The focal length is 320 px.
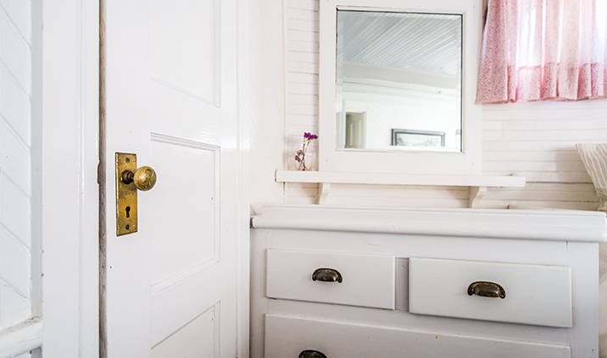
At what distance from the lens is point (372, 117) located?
151 centimetres

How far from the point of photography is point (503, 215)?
94 centimetres

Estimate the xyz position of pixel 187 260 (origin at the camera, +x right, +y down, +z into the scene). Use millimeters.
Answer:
(-278, 194, 755)

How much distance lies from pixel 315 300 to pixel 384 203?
69 centimetres

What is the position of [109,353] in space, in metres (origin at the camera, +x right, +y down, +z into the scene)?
(-0.32, 0.29, 0.52)

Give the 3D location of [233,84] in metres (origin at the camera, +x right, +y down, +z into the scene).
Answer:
(-0.22, -0.29, 0.97)

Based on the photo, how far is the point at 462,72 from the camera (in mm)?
1487

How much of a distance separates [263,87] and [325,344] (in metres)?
0.99

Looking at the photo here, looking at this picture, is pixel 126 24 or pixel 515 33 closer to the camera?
pixel 126 24

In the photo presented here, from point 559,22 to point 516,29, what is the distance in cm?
17

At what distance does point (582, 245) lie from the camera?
0.91m

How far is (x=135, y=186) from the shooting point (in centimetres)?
56

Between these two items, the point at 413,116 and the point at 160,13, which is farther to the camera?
the point at 413,116

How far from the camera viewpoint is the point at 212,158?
88cm

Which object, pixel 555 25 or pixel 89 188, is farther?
pixel 555 25

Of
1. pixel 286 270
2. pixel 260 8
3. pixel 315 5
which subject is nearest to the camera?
pixel 286 270

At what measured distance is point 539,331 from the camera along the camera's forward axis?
3.01ft

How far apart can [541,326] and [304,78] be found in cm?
131

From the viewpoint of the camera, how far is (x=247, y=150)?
1070 mm

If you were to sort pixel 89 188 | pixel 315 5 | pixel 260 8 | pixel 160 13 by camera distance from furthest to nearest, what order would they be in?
pixel 315 5
pixel 260 8
pixel 160 13
pixel 89 188

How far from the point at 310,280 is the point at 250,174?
0.42 meters

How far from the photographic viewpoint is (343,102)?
1.52 meters

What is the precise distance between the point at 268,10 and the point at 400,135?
2.72 feet
